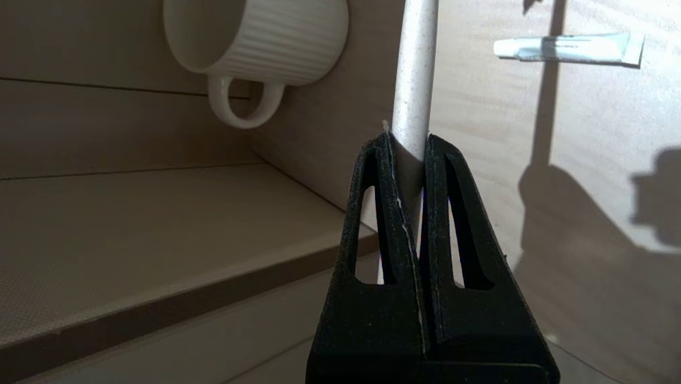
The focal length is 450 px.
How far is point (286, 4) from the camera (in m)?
0.271
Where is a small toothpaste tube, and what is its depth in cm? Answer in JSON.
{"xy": [568, 48], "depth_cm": 23.6}
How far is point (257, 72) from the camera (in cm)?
29.3
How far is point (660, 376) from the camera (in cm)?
22.6
